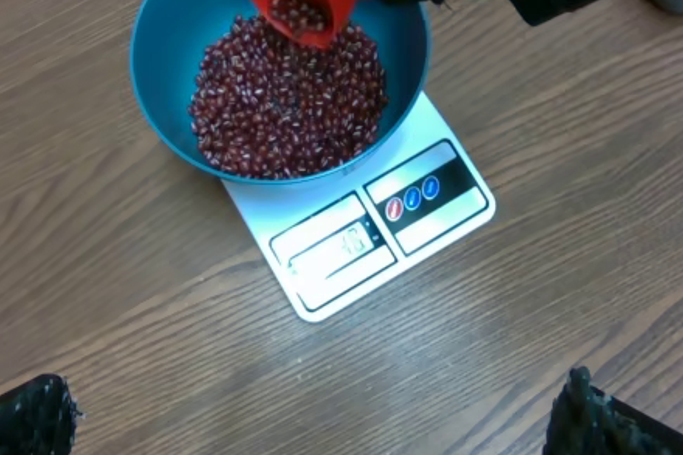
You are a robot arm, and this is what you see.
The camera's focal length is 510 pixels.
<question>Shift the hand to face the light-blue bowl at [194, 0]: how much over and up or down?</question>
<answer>left 78 mm and up 61 mm</answer>
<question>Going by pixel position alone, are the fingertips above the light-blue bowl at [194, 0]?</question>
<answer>no</answer>
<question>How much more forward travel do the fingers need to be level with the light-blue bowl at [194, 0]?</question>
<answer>approx. 276 mm</answer>
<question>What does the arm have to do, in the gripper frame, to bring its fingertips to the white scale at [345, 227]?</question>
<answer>right 18 mm, down 76 mm and forward 231 mm</answer>
